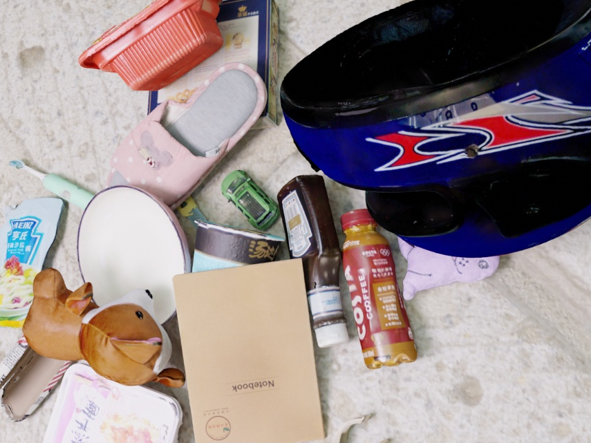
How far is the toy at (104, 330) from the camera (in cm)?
76.7
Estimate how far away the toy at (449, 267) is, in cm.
69.9
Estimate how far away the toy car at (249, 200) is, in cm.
81.0
